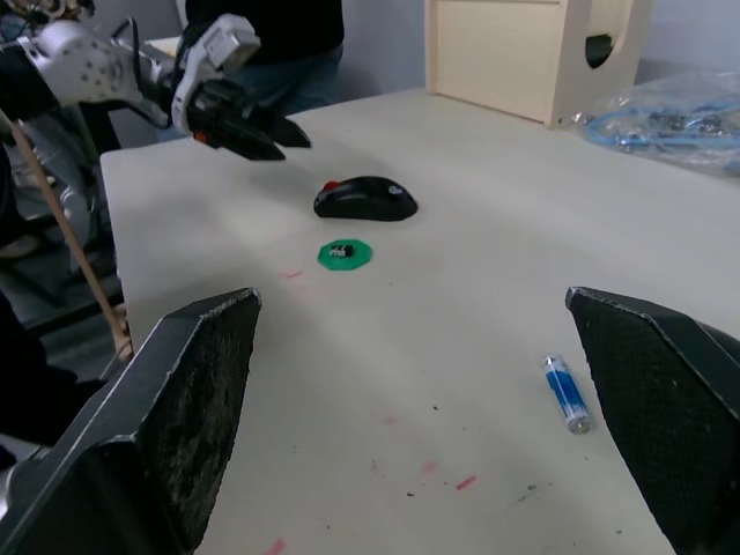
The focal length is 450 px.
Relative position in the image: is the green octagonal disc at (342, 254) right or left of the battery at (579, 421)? left
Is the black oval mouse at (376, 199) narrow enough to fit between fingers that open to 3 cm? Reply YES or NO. NO
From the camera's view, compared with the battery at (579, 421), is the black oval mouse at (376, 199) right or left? left
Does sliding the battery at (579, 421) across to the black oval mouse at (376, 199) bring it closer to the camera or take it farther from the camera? farther
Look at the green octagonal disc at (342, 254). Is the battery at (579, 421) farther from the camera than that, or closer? closer
